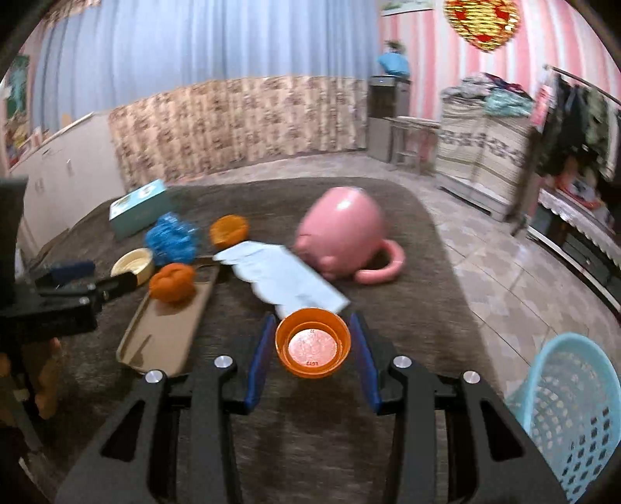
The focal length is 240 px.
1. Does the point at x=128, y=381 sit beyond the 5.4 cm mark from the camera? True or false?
True.
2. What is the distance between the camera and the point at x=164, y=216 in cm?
26.9 cm.
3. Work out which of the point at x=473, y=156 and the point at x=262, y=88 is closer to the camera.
The point at x=473, y=156.
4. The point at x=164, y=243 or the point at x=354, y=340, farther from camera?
The point at x=164, y=243.
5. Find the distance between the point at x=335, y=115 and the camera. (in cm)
239.7 cm.
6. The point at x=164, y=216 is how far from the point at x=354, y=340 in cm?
28.5 cm.
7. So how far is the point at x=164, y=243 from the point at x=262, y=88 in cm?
238.2 cm.
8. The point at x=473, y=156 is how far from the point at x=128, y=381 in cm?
205.1 cm.
